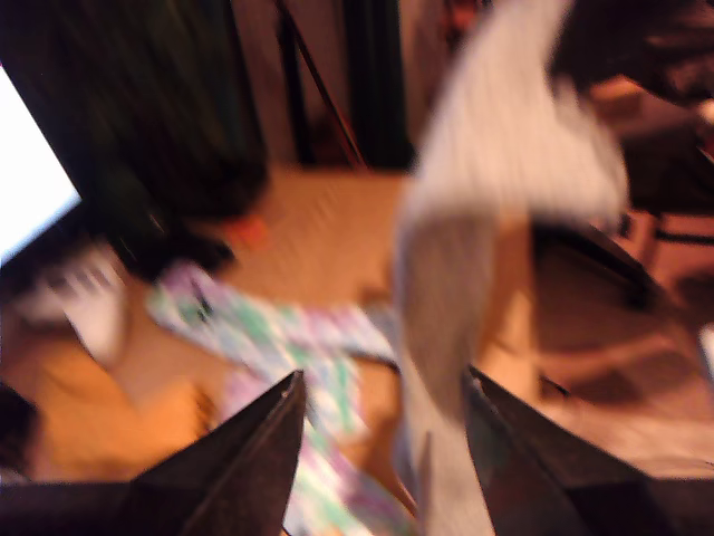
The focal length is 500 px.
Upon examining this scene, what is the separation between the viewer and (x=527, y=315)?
0.503 m

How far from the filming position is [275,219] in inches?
26.60

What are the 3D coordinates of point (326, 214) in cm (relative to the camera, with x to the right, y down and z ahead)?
(-5.1, -7.9, 67.2)

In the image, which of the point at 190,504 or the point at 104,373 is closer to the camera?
the point at 190,504

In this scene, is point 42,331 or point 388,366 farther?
point 42,331

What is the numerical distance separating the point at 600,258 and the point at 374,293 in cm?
131.8

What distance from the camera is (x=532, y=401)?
0.429 meters

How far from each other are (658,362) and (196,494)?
1526mm

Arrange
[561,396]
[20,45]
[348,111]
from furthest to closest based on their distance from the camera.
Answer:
1. [348,111]
2. [561,396]
3. [20,45]

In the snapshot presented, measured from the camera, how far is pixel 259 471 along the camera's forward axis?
0.097 meters

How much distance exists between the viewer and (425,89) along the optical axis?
2.054 meters

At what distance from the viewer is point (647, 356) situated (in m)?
1.370

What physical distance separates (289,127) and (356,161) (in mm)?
232

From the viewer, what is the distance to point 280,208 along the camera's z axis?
0.694 meters

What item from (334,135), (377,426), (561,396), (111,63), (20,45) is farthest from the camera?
(334,135)

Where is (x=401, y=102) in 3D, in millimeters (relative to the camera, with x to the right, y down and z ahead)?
(137, -647, 1904)

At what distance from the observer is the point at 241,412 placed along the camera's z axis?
107 millimetres

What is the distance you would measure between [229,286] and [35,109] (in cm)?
25.2

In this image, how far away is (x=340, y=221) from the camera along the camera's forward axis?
65.7 cm

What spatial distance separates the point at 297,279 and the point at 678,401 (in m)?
1.131

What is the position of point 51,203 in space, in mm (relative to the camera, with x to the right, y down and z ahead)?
(-310, -70, 503)

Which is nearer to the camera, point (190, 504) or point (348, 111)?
point (190, 504)

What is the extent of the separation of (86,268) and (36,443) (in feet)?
0.651
